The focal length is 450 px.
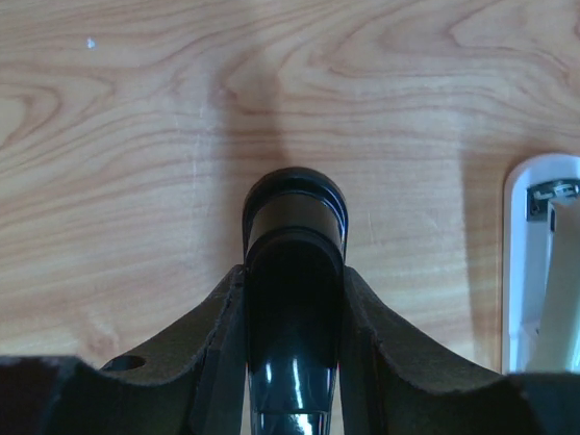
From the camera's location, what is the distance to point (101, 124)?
14.9 centimetres

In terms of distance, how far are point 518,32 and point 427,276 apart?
87 mm

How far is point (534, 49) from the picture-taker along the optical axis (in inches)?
5.52

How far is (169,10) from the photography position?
0.137 metres

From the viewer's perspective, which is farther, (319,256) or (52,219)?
(52,219)

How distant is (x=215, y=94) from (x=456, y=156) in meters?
0.083

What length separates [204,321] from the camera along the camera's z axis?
9.6 centimetres

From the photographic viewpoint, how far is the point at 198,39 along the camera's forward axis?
0.459 feet

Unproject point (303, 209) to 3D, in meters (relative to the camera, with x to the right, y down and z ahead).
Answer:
(0.004, -0.002, 0.132)

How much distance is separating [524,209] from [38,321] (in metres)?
0.185

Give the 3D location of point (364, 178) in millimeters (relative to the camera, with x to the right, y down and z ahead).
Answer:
(26, -13, 155)

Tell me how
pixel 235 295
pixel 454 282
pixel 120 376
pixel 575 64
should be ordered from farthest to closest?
pixel 454 282 → pixel 575 64 → pixel 235 295 → pixel 120 376

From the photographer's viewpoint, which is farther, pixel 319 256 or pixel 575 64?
pixel 575 64

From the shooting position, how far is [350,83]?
0.473ft

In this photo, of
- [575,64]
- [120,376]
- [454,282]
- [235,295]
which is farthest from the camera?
[454,282]

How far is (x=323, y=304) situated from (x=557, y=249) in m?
0.067

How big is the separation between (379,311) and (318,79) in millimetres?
78

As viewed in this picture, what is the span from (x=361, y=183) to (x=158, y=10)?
0.277 feet

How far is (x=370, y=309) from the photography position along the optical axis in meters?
0.105

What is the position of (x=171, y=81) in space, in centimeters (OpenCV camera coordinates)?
(-3.8, -4.3, 14.4)

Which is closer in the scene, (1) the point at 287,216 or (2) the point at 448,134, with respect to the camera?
(1) the point at 287,216

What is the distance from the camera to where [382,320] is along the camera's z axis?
0.099 metres

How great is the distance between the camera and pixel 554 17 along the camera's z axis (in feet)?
0.449
